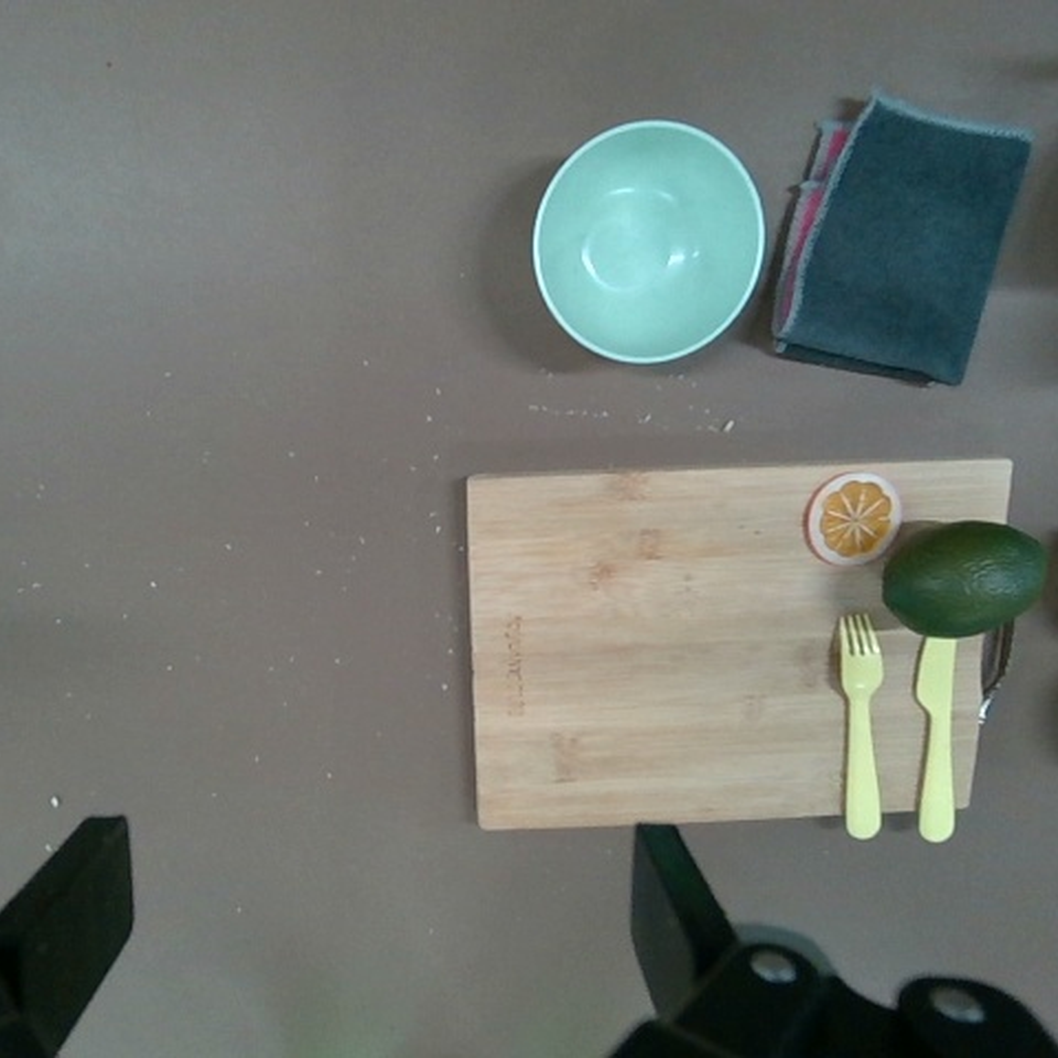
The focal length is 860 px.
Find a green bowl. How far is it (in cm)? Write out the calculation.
Location: (649, 230)
Edge pixels: (649, 122), (649, 362)
Apparent size = 362 - 122 = 240 px
Physical size ~ 12.2 cm
Depth = focal length * physical size / apparent size = 860 * 12.2 / 240 = 43.7 cm
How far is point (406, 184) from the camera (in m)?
0.483
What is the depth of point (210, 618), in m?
0.545
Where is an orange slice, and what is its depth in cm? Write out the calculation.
Location: (854, 512)
Edge pixels: (807, 519), (900, 519)
Apparent size = 900 - 807 = 93 px
Physical size ~ 5.6 cm
Depth = focal length * physical size / apparent size = 860 * 5.6 / 93 = 51.8 cm
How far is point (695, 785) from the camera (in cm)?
55.9
